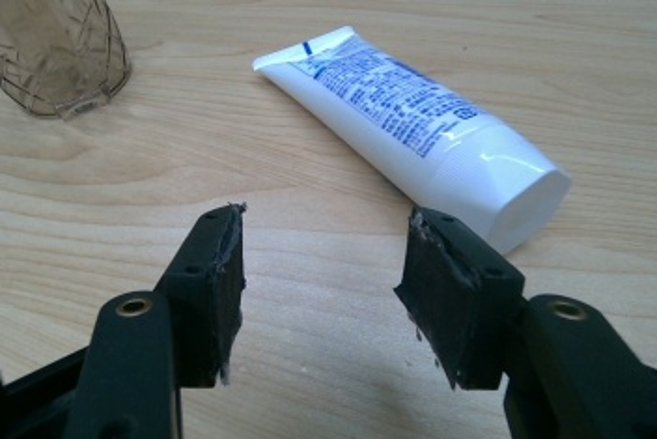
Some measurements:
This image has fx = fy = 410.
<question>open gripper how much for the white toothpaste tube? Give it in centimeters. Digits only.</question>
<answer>3.9</answer>
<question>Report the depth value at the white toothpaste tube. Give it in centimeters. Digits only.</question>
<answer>12.6</answer>
